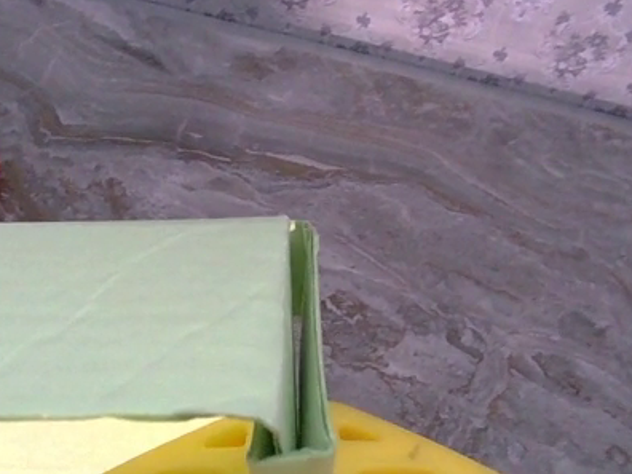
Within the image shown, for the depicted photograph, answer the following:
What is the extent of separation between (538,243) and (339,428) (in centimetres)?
38.5

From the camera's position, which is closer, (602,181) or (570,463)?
(570,463)

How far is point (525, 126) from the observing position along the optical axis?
1.622 feet

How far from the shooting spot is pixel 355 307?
38.5 centimetres

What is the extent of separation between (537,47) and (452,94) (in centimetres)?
7.8

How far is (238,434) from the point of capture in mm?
84

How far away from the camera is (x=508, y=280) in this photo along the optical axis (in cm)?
41.8

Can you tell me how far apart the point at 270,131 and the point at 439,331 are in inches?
7.04

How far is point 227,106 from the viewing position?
1.463 ft

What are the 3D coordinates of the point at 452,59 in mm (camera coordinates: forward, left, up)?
(520, -114, 149)

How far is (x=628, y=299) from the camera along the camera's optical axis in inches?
16.88

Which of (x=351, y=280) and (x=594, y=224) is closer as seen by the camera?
(x=351, y=280)

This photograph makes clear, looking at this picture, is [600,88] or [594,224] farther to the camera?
[600,88]

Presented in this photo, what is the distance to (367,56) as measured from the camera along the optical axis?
50.7 cm

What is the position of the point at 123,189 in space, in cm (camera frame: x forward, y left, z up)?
(39.4, 12.4, 3.1)

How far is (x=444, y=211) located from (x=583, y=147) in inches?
5.69

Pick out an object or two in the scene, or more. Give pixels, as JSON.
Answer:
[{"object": "box top panel", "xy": [27, 315]}]

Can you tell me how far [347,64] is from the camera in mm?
492
